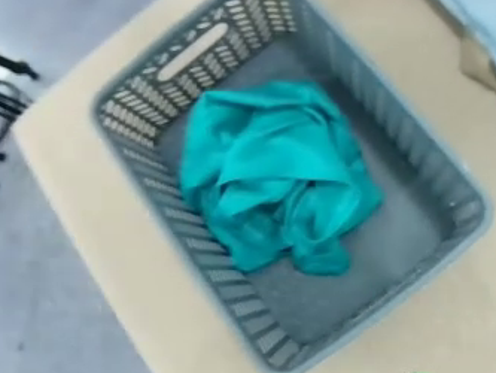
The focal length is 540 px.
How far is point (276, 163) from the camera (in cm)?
45.9
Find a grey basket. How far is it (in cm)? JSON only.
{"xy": [262, 29], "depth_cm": 53.3}
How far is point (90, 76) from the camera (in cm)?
60.9
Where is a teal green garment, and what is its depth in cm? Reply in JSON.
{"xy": [276, 178], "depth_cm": 46.4}
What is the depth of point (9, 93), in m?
1.578
